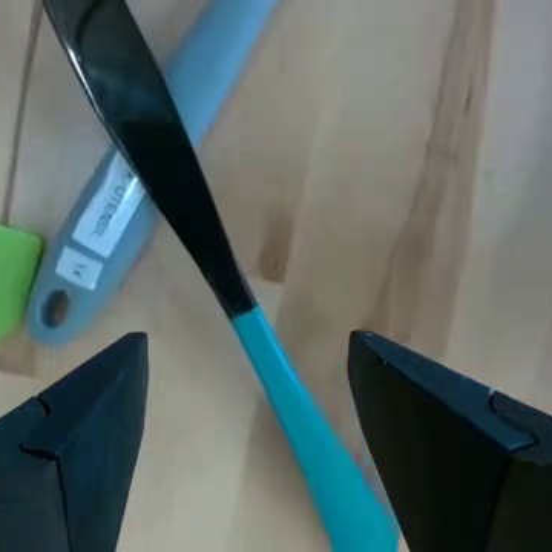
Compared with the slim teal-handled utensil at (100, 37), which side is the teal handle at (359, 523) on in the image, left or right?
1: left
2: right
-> 2
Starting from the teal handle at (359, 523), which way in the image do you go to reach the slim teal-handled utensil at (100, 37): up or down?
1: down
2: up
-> 2
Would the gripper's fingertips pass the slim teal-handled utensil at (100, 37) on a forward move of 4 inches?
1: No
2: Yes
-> 2
